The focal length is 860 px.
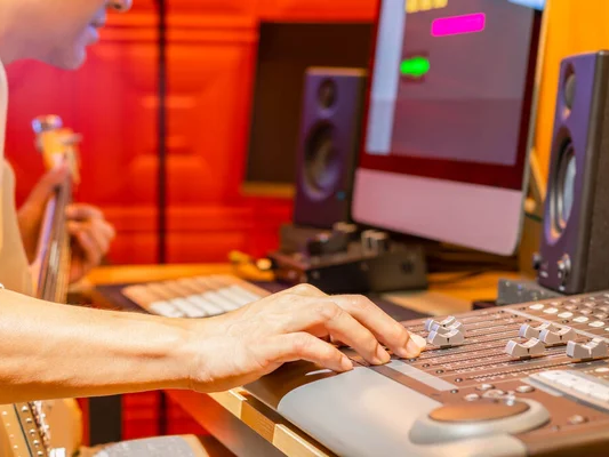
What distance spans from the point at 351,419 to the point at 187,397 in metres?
0.56

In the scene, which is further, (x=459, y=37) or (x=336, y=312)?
(x=459, y=37)

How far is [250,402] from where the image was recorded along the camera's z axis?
2.65 ft

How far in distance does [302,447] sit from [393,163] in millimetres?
920

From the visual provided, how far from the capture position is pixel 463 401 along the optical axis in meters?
0.61

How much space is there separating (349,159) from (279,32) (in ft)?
2.07

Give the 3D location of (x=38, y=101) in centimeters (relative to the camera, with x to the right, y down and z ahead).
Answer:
(-75, -36, 243)

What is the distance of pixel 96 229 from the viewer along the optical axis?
166 cm

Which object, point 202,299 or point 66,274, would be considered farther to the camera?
point 66,274

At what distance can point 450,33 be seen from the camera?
1.40 metres

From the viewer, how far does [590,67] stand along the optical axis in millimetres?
1005

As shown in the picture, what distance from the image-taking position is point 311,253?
148 cm

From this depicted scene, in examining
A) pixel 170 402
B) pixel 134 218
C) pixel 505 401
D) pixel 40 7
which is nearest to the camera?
pixel 505 401

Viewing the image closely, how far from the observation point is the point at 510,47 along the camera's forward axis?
4.14 feet

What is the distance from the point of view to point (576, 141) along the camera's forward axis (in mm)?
1031

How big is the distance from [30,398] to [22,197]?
73.6 inches

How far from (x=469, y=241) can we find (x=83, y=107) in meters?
1.50

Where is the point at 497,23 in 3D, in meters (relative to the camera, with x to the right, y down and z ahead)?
(0.29, -0.30, 1.29)

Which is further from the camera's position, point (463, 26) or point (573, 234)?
point (463, 26)

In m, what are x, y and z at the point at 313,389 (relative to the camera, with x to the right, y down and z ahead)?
(0.01, 0.13, 0.70)

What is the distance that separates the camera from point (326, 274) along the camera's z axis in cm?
138

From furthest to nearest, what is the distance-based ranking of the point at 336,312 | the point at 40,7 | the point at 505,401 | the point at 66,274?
the point at 66,274 > the point at 40,7 > the point at 336,312 > the point at 505,401

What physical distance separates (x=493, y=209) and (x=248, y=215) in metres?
1.42
